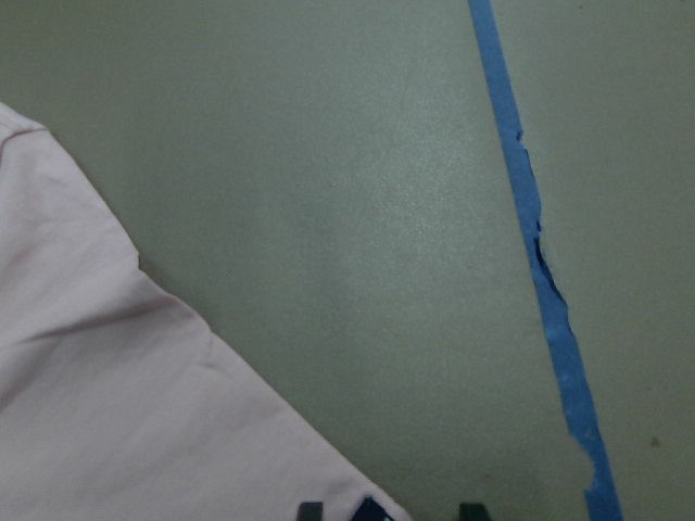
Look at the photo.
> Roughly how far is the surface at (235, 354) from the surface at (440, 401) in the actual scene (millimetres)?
71 mm
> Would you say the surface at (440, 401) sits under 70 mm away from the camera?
no
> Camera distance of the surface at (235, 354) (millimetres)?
174 mm
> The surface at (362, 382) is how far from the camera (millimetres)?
169 mm
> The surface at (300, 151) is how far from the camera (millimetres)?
205 mm
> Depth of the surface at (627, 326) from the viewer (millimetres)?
174 mm
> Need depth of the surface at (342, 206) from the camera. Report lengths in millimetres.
195 mm
